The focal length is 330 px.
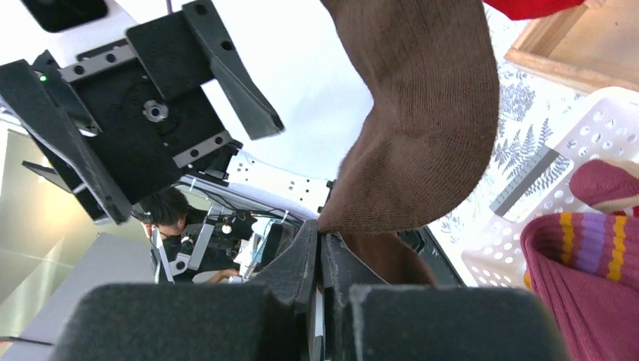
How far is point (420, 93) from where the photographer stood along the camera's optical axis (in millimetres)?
124

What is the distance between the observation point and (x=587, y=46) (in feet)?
1.29

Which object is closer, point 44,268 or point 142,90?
point 142,90

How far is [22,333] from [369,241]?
101.58 inches

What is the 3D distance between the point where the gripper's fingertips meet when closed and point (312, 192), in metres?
0.42

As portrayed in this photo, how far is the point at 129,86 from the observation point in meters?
0.23

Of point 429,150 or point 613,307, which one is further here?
point 613,307

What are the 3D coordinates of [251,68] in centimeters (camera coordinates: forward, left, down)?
(74.7, 16.4, -26.6)

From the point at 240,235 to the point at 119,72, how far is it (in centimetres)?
138.2

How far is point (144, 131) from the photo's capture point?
219 mm

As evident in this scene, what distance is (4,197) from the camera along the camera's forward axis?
246.3 cm

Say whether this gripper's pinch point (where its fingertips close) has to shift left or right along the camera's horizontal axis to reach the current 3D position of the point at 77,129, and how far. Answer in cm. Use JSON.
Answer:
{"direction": "left", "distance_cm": 13.4}

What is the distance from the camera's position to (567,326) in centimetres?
23.8

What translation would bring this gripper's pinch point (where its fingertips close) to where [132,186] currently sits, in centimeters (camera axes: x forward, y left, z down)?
(6.6, 12.6, -1.7)

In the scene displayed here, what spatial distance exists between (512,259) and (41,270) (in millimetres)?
3654

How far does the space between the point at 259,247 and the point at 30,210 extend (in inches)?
97.28

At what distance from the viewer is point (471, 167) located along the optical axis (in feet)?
0.40

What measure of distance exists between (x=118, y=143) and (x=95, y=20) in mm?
84

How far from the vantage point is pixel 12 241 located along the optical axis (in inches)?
104.00

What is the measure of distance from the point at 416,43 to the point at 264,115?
9.5 cm

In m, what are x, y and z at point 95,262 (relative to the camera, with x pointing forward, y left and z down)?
(2.329, 1.643, 0.568)

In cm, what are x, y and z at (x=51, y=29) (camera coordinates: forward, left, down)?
(20.5, 17.2, -9.8)

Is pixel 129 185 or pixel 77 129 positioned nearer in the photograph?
pixel 77 129

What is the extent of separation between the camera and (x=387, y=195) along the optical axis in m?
0.13

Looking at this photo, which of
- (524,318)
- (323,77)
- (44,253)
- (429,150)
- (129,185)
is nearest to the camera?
(524,318)

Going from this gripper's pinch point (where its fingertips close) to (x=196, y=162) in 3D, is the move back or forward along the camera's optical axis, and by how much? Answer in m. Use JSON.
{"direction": "forward", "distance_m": 0.092}

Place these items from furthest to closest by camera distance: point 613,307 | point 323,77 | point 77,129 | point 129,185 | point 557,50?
point 323,77 → point 557,50 → point 613,307 → point 129,185 → point 77,129
